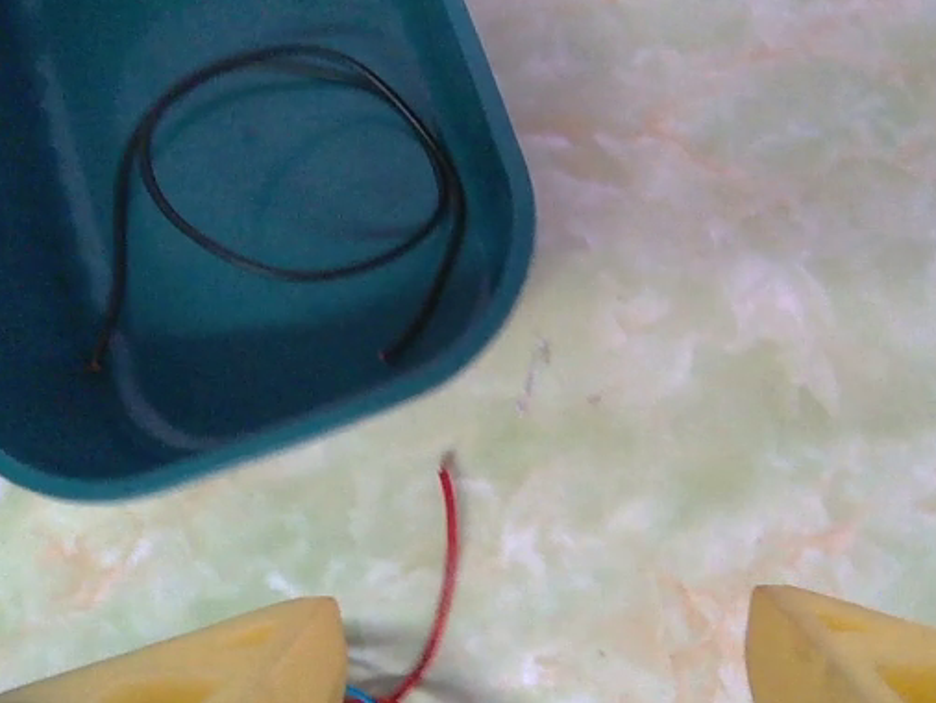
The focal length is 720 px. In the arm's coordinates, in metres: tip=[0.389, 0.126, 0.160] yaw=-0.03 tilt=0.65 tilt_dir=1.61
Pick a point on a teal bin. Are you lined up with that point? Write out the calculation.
Teal bin: pixel (76, 6)
Spot straight below the gripper: (566, 552)
Offset right in the image ~ -0.180 m
Offset up in the image ~ 0.204 m
Image right, in the arm's axes = (cos(yaw), sin(yaw)) = (cos(-0.03), sin(-0.03)) = (1.000, -0.030)
Image up, in the arm's axes = (-sin(yaw), cos(yaw)) = (0.030, 1.000)
Move = offset right * image right + offset up * image up = -0.180 * (1.000, -0.030) + 0.204 * (0.030, 1.000) = (-0.174, 0.209) m
New position = tip + move = (0.389, 0.126) + (-0.174, 0.209) = (0.215, 0.335) m
Length of the move = sqrt((-0.174)**2 + 0.209**2) = 0.272 m
Lined up (within 0.02 m)? 0.272 >= 0.02, so no
